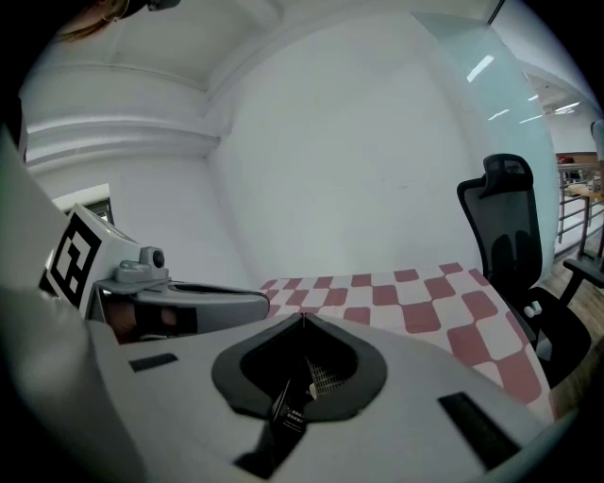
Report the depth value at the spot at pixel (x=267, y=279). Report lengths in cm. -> About 148.2 cm.
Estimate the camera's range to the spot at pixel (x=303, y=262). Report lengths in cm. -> About 123.1 cm.
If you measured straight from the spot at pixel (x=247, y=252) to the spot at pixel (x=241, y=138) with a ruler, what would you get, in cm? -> About 113.5 cm.
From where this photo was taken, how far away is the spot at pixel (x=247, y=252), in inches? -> About 58.1 in.
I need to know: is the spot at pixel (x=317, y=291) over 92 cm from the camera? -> No.
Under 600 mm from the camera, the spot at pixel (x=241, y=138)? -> No.
